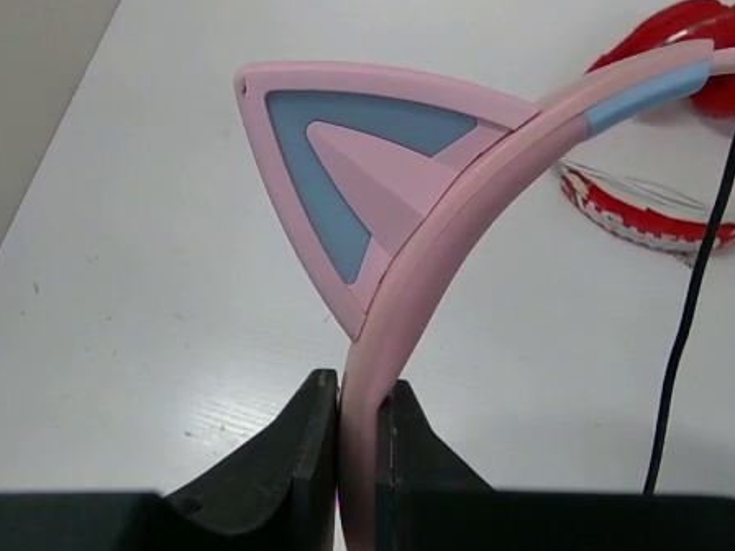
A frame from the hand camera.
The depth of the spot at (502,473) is 17.2in.
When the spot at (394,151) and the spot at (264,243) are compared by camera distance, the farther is the spot at (264,243).
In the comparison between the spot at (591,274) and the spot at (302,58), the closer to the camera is the spot at (591,274).
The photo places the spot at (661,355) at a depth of 18.0in.
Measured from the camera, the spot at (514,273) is 19.3in away.
